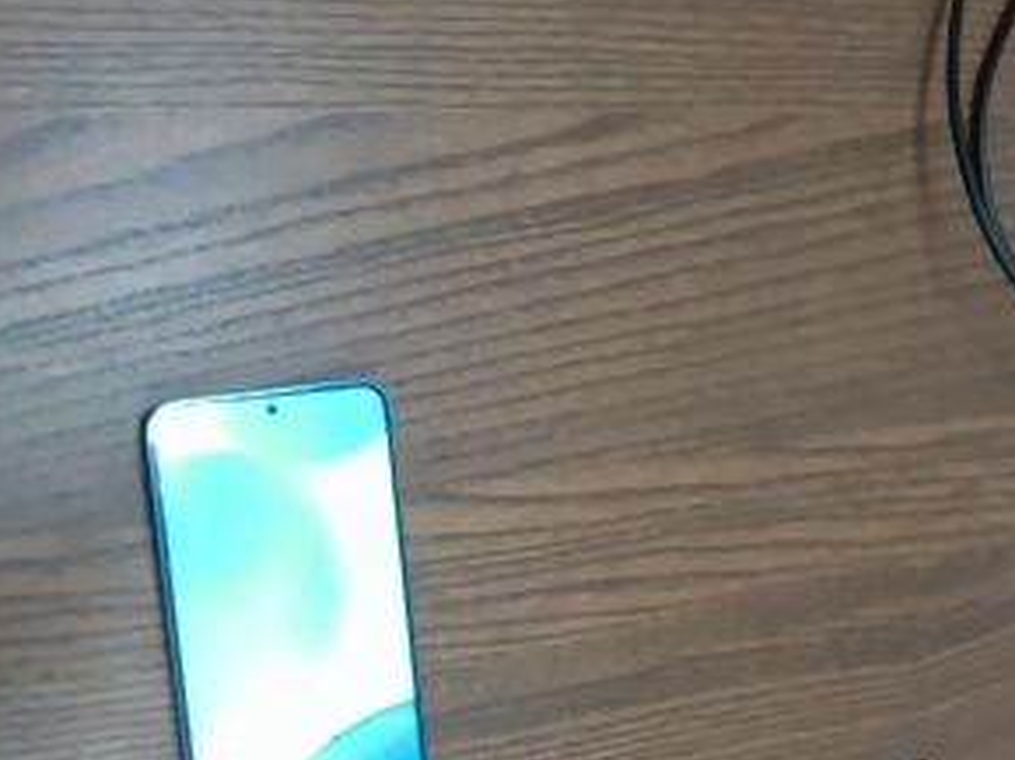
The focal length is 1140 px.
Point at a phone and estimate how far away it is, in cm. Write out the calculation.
Pixel: (274, 457)
Edge pixels: (171, 667), (411, 638)
Span in pixels = √((411 - 171)² + (667 - 638)²) = 242 px
True span ≈ 7.4 cm
Distance = focal length · true span / span in pixels = 1140 · 7.4 / 242 = 34.9 cm
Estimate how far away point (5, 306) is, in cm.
31.8
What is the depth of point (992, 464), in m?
0.455
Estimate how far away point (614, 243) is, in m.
0.388
